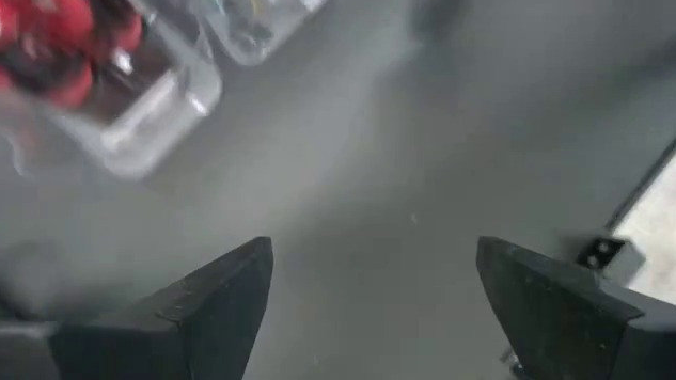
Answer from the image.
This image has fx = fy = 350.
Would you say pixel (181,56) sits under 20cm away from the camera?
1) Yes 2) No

2) No

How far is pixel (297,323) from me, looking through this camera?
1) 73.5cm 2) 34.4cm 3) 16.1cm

2) 34.4cm

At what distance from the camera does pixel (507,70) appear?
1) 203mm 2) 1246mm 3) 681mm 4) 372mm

4) 372mm

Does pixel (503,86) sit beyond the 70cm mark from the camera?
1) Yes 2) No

2) No

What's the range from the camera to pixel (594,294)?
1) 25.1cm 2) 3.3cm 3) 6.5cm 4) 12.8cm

3) 6.5cm

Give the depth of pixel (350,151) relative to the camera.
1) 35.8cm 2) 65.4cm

1) 35.8cm

